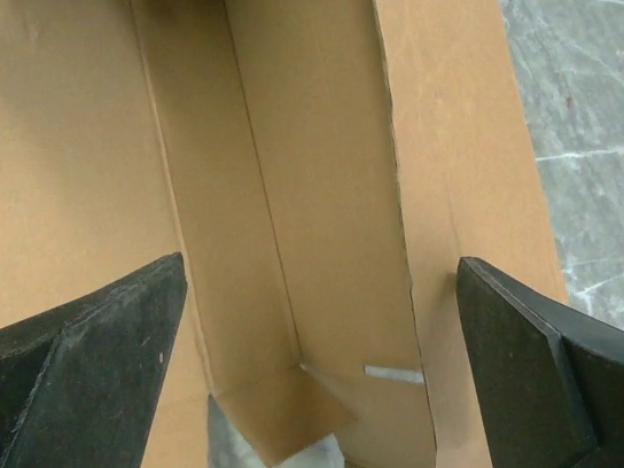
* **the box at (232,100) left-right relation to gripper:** left
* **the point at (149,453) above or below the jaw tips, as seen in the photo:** below
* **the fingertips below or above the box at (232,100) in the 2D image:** below
